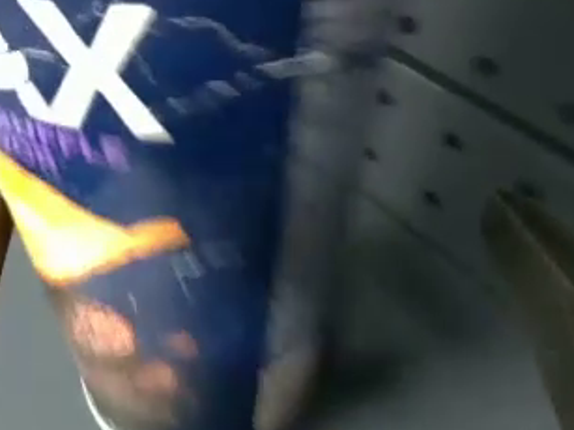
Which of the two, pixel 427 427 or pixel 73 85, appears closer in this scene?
pixel 73 85

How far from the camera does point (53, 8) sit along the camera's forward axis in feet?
0.224

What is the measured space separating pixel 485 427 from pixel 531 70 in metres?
0.109

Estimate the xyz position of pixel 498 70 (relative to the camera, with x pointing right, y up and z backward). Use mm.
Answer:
(56, 39, -174)

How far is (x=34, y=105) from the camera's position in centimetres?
8.0

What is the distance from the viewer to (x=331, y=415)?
19.8 centimetres

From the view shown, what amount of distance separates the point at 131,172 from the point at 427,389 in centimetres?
15.2

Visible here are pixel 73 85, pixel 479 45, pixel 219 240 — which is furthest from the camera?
pixel 479 45

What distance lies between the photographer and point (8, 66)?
0.250 ft

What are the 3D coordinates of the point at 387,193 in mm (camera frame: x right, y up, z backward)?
(35, 8, -225)

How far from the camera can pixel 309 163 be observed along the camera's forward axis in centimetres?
9.8

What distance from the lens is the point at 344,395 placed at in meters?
0.203

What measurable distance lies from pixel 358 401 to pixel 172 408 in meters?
0.078

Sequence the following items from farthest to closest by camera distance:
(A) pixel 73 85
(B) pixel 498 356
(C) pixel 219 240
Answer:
(B) pixel 498 356, (C) pixel 219 240, (A) pixel 73 85

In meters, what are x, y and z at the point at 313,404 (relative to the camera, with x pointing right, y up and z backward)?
(0.008, -0.061, -0.200)

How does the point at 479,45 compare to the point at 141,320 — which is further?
the point at 479,45

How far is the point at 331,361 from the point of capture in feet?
0.686

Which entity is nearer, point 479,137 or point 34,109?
point 34,109

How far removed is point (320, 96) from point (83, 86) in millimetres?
33

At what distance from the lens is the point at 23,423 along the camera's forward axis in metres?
0.182

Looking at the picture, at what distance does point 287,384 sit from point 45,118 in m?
0.099

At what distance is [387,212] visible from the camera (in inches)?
9.02

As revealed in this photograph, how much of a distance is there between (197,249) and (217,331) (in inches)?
1.07
